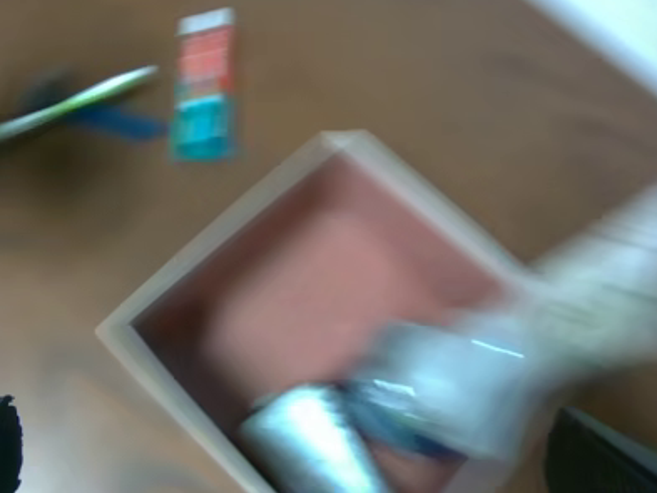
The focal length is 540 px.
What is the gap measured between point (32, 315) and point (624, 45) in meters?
0.567

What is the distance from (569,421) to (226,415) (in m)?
0.298

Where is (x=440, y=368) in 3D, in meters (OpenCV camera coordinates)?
(0.046, 0.051, 0.232)

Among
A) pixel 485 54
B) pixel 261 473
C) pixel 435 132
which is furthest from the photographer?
pixel 485 54

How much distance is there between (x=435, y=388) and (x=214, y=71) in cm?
35.8

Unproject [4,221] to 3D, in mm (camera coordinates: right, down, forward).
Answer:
(-244, -19, 385)

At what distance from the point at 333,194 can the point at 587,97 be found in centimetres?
28.5

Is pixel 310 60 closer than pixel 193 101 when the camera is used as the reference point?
No

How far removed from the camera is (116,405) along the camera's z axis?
0.347 m

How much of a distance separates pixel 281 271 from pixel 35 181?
205mm

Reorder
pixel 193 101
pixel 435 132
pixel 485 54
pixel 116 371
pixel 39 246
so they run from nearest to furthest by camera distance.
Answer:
pixel 116 371 < pixel 39 246 < pixel 193 101 < pixel 435 132 < pixel 485 54

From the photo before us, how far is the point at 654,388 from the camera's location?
16.57 inches

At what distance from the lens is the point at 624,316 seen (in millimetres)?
200

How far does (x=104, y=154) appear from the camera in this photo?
423 mm

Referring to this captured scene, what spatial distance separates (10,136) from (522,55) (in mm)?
469

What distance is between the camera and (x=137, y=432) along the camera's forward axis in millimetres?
343

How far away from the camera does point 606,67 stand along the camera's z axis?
55.2 centimetres

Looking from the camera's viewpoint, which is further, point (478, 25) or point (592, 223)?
point (478, 25)

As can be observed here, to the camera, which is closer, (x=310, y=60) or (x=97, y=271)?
(x=97, y=271)

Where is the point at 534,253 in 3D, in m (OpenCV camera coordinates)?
(0.163, 0.006, 0.453)

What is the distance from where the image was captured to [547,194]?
0.479m

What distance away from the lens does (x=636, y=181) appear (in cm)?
50.0

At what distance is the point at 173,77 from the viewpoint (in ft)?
1.526
